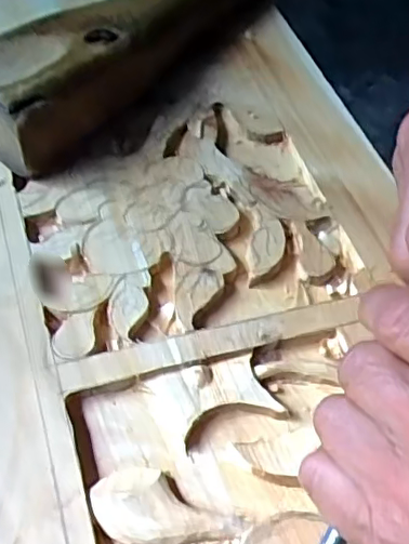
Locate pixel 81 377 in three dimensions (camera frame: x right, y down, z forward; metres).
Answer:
(-0.054, 0.046, 0.277)

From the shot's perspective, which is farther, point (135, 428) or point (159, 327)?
point (159, 327)

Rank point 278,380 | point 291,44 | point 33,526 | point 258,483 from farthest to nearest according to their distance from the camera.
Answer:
point 291,44, point 278,380, point 258,483, point 33,526

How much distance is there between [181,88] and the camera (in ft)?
1.312

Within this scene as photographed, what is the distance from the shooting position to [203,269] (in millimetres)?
317

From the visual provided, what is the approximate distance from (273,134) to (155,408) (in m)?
0.186

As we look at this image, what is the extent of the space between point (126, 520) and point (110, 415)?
0.161 ft

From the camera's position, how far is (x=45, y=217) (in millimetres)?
339

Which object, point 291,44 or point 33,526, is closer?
point 33,526

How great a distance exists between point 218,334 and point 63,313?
7.3 cm

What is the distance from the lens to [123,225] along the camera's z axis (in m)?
0.333

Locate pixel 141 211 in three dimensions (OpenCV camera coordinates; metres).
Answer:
(-0.033, -0.031, 0.339)

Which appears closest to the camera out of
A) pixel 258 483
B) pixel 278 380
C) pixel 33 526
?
pixel 33 526

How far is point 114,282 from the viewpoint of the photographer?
31.0 cm

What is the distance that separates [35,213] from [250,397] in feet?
0.494

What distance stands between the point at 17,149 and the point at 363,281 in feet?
0.614

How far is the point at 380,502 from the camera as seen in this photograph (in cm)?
20.2

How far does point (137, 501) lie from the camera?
0.242m

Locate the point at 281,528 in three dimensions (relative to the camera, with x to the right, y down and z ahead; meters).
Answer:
(0.030, 0.098, 0.239)

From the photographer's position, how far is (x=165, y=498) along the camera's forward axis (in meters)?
0.245

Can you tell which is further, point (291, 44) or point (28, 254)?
point (291, 44)

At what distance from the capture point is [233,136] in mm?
392

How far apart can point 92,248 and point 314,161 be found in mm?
137
